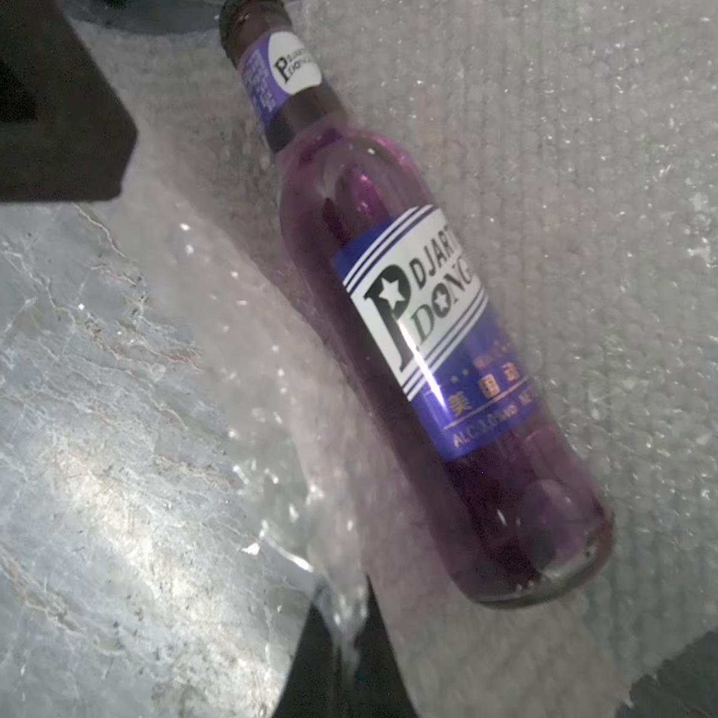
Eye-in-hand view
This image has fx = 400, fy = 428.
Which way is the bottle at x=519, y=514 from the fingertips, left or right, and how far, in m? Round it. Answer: right: 0.04
